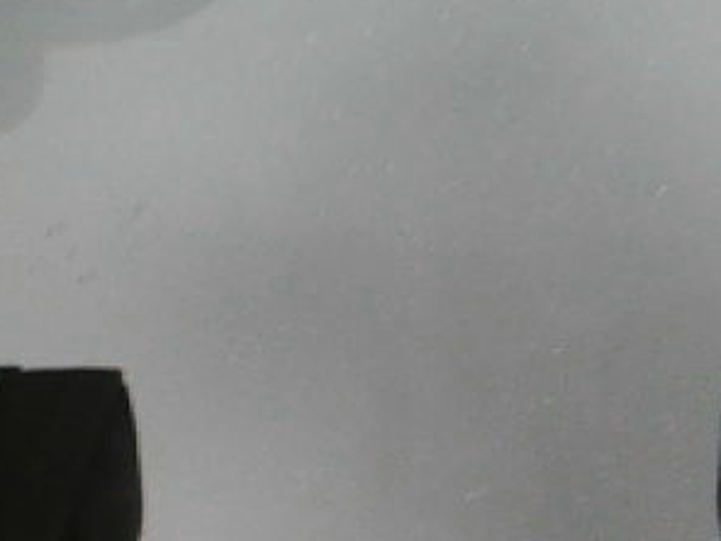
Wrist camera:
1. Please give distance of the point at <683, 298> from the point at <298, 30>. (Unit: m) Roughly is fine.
approximately 0.11 meters
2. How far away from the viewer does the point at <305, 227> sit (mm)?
approximately 276 millimeters
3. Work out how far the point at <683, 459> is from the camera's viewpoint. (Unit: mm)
approximately 244 millimeters
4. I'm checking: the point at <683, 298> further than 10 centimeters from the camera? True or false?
true
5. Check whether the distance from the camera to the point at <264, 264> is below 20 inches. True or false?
true
